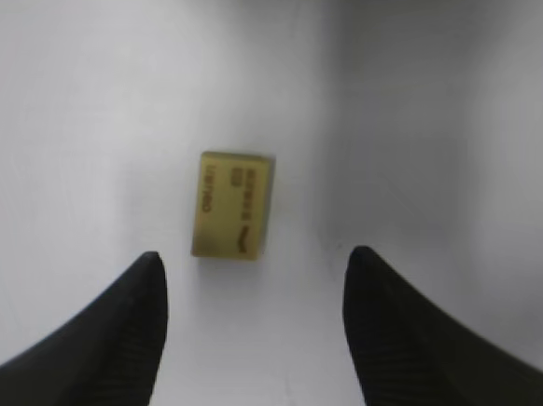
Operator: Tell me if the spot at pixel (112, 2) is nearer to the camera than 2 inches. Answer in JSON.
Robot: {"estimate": false}
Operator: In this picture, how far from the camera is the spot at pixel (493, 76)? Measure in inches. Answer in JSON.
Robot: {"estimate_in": 5.7}
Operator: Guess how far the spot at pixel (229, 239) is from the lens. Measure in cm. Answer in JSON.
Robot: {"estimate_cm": 14.2}
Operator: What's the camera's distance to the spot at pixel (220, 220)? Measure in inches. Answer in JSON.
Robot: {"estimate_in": 5.5}
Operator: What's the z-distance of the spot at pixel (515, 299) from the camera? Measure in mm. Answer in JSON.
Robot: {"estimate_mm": 165}
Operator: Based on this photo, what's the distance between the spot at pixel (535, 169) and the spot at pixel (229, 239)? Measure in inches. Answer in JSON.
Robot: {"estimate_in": 4.0}
